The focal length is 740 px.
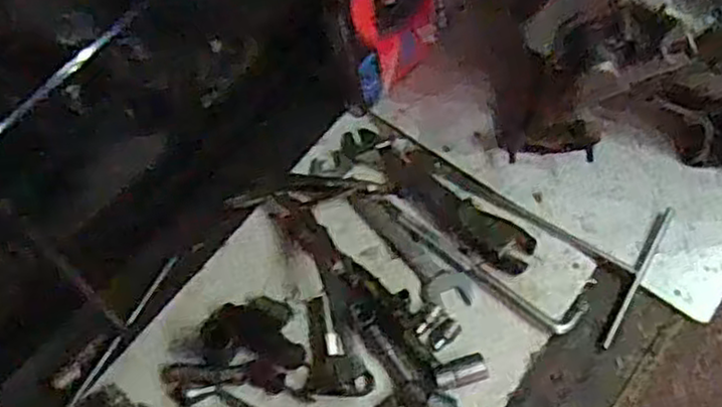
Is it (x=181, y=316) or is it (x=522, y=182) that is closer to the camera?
(x=181, y=316)

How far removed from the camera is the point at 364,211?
2.828 ft

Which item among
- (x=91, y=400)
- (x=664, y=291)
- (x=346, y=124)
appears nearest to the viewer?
(x=91, y=400)

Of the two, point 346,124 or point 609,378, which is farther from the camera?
point 346,124

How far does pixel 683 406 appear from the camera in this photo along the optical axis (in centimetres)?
142.4

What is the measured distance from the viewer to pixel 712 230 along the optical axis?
872 millimetres

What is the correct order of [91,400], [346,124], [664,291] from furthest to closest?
[346,124] → [664,291] → [91,400]

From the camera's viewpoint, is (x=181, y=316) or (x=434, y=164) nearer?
(x=181, y=316)

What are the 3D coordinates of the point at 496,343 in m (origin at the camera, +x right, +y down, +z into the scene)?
(0.147, 0.151, 0.799)

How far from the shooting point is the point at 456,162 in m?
0.911

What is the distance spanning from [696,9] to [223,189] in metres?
0.552

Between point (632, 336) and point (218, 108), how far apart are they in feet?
1.791

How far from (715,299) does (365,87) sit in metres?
0.470

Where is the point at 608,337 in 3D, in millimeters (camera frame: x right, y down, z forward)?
(274, 148, 815)

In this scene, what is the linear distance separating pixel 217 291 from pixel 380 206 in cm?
21.1

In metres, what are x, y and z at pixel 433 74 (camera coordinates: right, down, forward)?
(0.096, -0.170, 0.969)

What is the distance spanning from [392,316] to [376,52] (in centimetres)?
30.9

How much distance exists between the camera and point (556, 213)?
880mm

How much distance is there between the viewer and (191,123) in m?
0.872

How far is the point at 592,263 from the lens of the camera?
85.3cm

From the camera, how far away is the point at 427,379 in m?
0.770

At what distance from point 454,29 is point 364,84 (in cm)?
16.5

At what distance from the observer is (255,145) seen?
924mm
